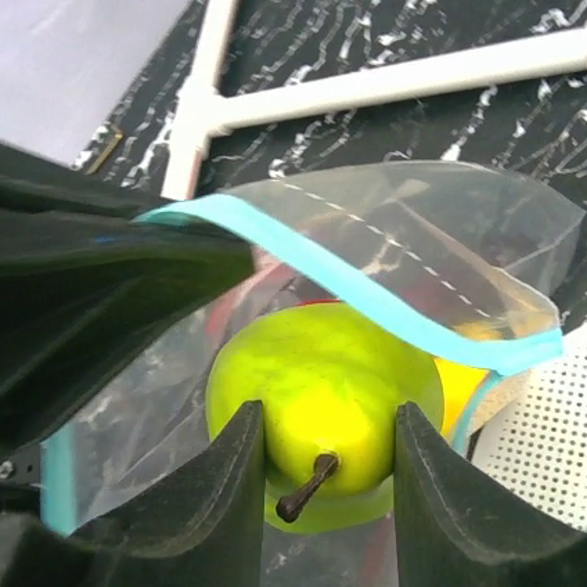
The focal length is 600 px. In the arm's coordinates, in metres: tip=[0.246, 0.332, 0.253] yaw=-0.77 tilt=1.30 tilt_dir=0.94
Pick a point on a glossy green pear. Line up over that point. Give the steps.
Glossy green pear: at (321, 382)
Spot straight below the gripper: (332, 415)
Error right in the picture ~ 0.003 m
Error up in the picture ~ 0.004 m
Picture right, in the arm's axes = (cos(yaw), sin(yaw)) = (cos(-0.77), sin(-0.77)) = (0.718, -0.696)
Picture up, in the arm's axes = (-sin(yaw), cos(yaw)) = (0.696, 0.718)
Move = error right * picture right + error up * picture up = 0.003 * (0.718, -0.696) + 0.004 * (0.696, 0.718) = (0.005, 0.001) m
Goal = tip + move = (0.246, 0.332) + (0.005, 0.001) = (0.251, 0.333) m
Distance to move = sqrt(0.005**2 + 0.001**2) = 0.005 m
Lined up before the move (within 0.02 m)? 0.005 < 0.02, so yes
